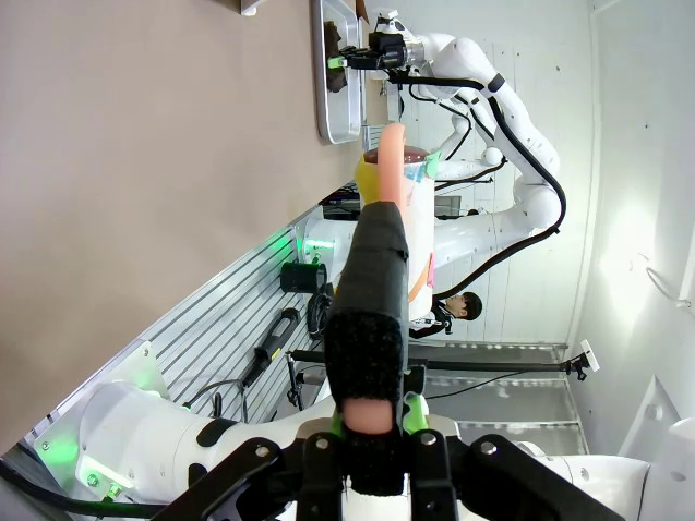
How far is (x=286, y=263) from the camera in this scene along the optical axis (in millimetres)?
1008

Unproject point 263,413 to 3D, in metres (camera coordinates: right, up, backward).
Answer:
(-0.199, -0.362, -0.875)

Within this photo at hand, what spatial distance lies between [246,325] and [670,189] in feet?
9.725

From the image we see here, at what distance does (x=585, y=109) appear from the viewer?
330.0 centimetres

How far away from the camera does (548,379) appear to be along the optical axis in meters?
3.750

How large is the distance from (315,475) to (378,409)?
0.076 ft

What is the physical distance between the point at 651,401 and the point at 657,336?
49.1 centimetres

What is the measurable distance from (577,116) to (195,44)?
4.060 meters

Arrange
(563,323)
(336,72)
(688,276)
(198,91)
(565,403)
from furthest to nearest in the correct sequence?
(563,323) > (565,403) > (688,276) > (336,72) > (198,91)

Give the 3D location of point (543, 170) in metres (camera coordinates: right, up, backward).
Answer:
(0.457, 0.211, -0.832)

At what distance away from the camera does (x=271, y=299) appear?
0.939 meters

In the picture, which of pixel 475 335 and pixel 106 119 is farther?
pixel 475 335

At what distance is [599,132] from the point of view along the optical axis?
331.9 centimetres

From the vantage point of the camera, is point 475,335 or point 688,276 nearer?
point 688,276

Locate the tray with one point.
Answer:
(332,103)

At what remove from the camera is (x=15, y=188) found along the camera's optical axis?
7.68 inches

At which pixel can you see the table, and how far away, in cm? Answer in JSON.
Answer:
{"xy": [142, 162], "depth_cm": 32.3}

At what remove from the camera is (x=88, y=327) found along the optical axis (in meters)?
0.267

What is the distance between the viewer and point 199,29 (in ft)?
1.233
